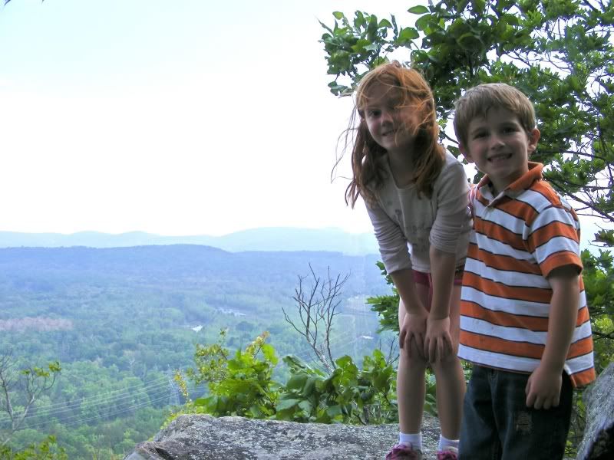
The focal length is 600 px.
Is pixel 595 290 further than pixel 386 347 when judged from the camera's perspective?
No

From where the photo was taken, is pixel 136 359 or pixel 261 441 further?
pixel 136 359

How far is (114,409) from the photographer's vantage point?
542 cm

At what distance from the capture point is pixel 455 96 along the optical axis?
7.53 ft

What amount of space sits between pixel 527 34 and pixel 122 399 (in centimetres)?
477

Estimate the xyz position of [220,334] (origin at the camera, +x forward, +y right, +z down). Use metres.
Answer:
(4.69, -0.68, 0.83)

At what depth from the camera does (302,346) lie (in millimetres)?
4020

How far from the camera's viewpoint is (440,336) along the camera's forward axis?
1.61 metres

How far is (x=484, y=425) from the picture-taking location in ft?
4.53

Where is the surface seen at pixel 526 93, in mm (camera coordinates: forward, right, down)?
(2119, 783, -488)

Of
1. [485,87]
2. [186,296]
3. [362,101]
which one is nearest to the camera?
[485,87]

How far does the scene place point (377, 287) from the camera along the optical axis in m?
3.10

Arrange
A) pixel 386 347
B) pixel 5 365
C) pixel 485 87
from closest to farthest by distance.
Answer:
pixel 485 87 → pixel 386 347 → pixel 5 365

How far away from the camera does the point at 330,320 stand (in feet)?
11.8

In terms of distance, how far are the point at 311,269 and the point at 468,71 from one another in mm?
1684

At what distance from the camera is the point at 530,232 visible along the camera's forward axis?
1.26 metres

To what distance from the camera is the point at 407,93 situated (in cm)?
156

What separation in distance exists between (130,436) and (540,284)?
4.44 m

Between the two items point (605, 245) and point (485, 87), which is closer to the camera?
point (485, 87)

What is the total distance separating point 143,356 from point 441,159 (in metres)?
5.21

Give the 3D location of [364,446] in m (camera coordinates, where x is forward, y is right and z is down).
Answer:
(1.97, 0.19, 0.72)

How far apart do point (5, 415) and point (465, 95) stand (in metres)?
5.03

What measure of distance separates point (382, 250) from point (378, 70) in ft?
1.62
